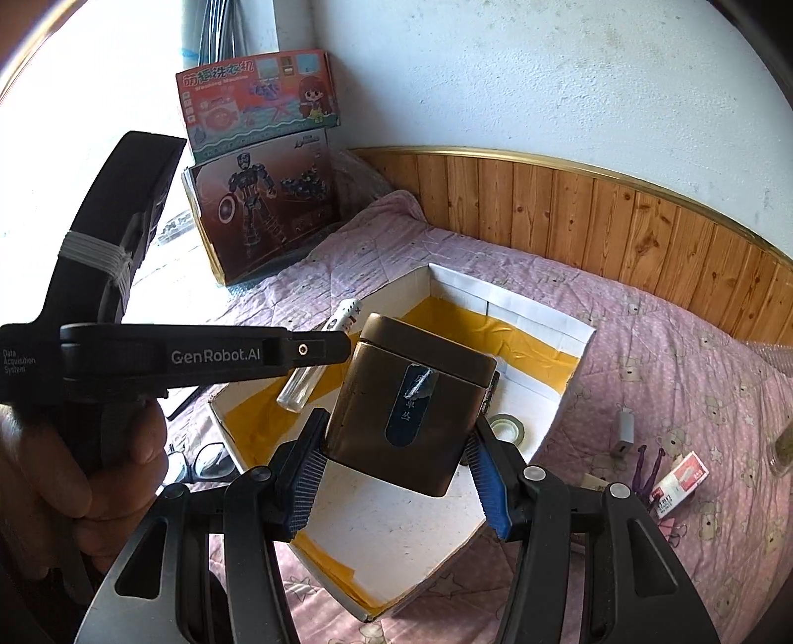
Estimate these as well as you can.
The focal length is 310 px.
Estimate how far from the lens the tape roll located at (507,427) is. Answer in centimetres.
31.0 cm from the camera.
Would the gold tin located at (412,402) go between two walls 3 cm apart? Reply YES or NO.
NO
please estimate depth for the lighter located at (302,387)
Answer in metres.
Depth: 0.180 m.
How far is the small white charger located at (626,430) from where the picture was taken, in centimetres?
I'd say 25.5 cm.
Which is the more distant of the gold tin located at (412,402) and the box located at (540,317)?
That's the box.
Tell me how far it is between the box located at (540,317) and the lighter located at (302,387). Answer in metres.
Looks like 0.243 m.
